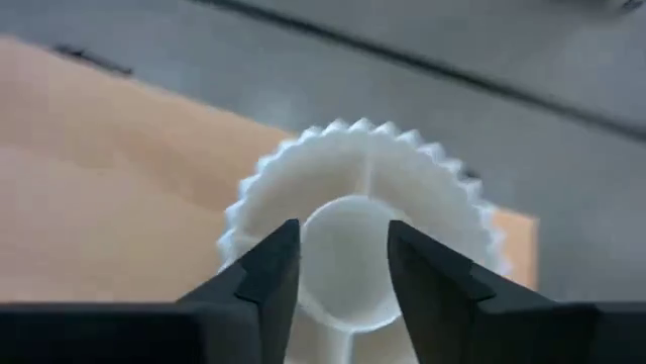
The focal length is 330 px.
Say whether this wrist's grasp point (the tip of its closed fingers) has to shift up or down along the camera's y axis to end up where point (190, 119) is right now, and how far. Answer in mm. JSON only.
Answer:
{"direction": "up", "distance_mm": 67}

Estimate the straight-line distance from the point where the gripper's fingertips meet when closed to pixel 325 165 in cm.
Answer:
3.1

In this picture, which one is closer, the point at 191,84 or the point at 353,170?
the point at 353,170

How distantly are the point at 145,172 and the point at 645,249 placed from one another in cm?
179.9

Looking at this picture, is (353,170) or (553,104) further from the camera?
(553,104)

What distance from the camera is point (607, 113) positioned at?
1.499 meters

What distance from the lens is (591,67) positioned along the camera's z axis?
158.3 centimetres

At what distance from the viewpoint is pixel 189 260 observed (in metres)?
0.231

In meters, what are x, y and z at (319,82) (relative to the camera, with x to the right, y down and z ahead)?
(-0.007, -0.408, 1.361)

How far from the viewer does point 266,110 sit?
1.283 metres

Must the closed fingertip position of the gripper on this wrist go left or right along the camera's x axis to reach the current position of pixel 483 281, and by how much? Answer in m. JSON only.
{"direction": "right", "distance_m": 0.022}

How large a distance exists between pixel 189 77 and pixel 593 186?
1.714 meters

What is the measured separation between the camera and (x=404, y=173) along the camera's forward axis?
0.128 meters

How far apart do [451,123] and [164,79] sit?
1165 millimetres

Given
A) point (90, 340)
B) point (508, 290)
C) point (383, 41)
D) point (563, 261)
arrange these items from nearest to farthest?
point (90, 340) < point (508, 290) < point (563, 261) < point (383, 41)

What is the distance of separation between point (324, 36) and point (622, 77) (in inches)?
57.83

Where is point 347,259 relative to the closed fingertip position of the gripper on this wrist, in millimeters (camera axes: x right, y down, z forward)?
(-1, 9, 8)

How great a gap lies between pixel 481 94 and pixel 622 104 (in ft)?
2.355

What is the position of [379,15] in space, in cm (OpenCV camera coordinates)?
(27.0, -76.9, 152.2)

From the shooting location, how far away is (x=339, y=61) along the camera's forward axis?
140.8cm

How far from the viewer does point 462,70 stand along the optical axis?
1474 millimetres

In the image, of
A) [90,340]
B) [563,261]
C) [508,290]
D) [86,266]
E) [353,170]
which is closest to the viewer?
[90,340]

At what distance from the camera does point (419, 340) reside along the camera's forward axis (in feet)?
0.269

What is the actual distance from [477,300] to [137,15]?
64.80 inches

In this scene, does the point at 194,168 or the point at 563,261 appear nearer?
the point at 194,168

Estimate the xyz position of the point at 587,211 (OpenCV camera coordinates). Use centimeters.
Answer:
(108.5, 12.4, 132.1)

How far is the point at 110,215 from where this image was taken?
231 millimetres
